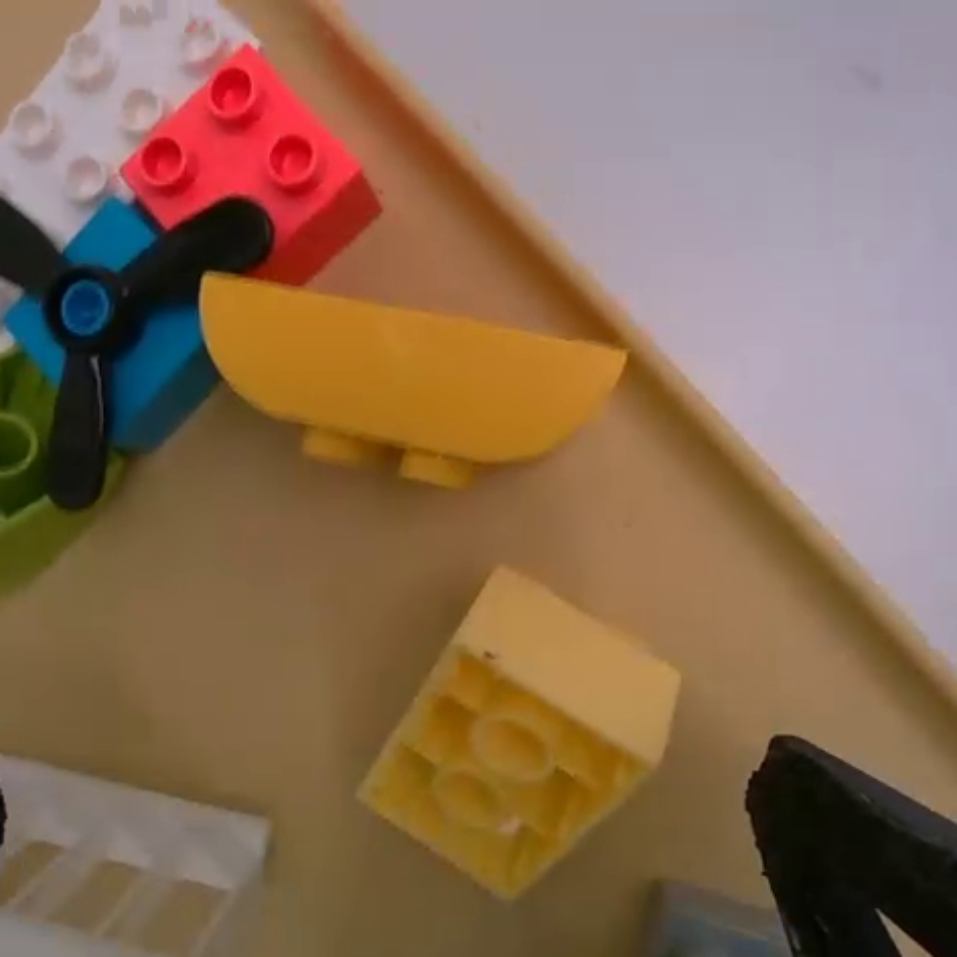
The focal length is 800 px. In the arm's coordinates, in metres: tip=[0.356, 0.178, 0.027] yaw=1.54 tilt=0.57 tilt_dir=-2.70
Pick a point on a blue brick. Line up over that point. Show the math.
Blue brick: pixel (165, 380)
Spot straight below the gripper: (421, 722)
Error right in the image ≈ -0.045 m
Error up in the image ≈ 0.057 m
Image right, in the arm's axes = (cos(yaw), sin(yaw)) = (cos(1.54), sin(1.54)) = (0.031, 1.000)
Image up, in the arm's axes = (-sin(yaw), cos(yaw)) = (-1.000, 0.031)
Move = error right × image right + error up × image up = -0.045 × (0.031, 1.000) + 0.057 × (-1.000, 0.031) = (-0.058, -0.043) m
Goal = tip + move = (0.356, 0.178) + (-0.058, -0.043) = (0.298, 0.135) m
Length of the move = √((-0.058)² + (-0.043)²) = 0.072 m
Lined up before the move (within 0.02 m)? 0.072 ≥ 0.02, so no
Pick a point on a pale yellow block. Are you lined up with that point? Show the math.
Pale yellow block: pixel (538, 720)
Spot straight below the gripper: (421, 722)
Error right in the image ≈ 0.018 m
Error up in the image ≈ 0.003 m
Image right, in the arm's axes = (cos(yaw), sin(yaw)) = (cos(1.54), sin(1.54)) = (0.031, 1.000)
Image up, in the arm's axes = (-sin(yaw), cos(yaw)) = (-1.000, 0.031)
Move = error right × image right + error up × image up = 0.018 × (0.031, 1.000) + 0.003 × (-1.000, 0.031) = (-0.002, 0.018) m
Goal = tip + move = (0.356, 0.178) + (-0.002, 0.018) = (0.354, 0.196) m
Length of the move = √((-0.002)² + 0.018²) = 0.018 m
Lined up (within 0.02 m)? 0.018 < 0.02, so yes
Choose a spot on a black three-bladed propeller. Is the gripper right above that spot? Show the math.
Black three-bladed propeller: pixel (96, 309)
Spot straight below the gripper: (421, 722)
Error right in the image ≈ -0.054 m
Error up in the image ≈ 0.067 m
Image right, in the arm's axes = (cos(yaw), sin(yaw)) = (cos(1.54), sin(1.54)) = (0.031, 1.000)
Image up, in the arm's axes = (-sin(yaw), cos(yaw)) = (-1.000, 0.031)
Move = error right × image right + error up × image up = -0.054 × (0.031, 1.000) + 0.067 × (-1.000, 0.031) = (-0.069, -0.052) m
Goal = tip + move = (0.356, 0.178) + (-0.069, -0.052) = (0.287, 0.126) m
Length of the move = √((-0.069)² + (-0.052)²) = 0.086 m
Lined up (within 0.02 m)? 0.086 ≥ 0.02, so no
